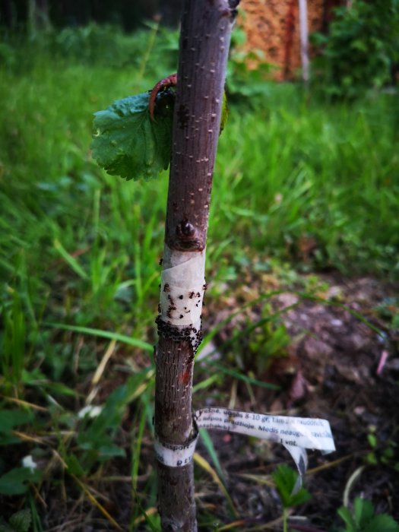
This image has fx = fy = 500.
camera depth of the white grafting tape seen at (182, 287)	26 centimeters
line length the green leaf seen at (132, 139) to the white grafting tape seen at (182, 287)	8 centimeters
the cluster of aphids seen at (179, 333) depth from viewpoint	27 centimeters
